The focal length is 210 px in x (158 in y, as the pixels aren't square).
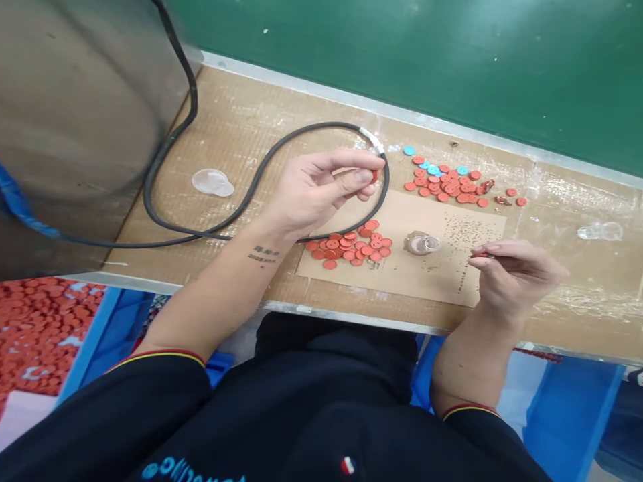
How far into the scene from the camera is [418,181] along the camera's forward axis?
298mm

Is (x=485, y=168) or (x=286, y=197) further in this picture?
(x=485, y=168)

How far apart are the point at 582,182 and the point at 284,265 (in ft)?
1.750

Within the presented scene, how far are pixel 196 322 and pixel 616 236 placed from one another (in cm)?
64.0

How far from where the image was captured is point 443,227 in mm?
296

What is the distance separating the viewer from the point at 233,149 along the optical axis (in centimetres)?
30.2

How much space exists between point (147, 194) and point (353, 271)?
291 mm

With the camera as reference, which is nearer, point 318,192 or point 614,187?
point 318,192

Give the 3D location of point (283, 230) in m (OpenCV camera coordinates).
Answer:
(-0.034, -0.012, 0.201)

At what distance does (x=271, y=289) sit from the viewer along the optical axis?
0.296m

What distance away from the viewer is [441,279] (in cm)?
29.1

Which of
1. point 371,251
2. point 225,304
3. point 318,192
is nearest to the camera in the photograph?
point 318,192

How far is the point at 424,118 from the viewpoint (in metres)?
0.311

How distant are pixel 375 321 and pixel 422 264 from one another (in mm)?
128

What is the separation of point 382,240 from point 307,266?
115mm

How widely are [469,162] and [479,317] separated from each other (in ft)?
0.983

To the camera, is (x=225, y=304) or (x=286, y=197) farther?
(x=225, y=304)

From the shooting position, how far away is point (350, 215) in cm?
29.3

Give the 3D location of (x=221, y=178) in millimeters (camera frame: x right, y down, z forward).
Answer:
(-120, -102, 276)

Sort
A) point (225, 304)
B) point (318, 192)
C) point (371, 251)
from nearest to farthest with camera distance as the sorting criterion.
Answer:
point (318, 192)
point (225, 304)
point (371, 251)

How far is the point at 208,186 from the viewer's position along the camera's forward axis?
0.909 ft

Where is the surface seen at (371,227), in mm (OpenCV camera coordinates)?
(72, -26, 290)

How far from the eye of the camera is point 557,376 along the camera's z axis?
1.628 feet
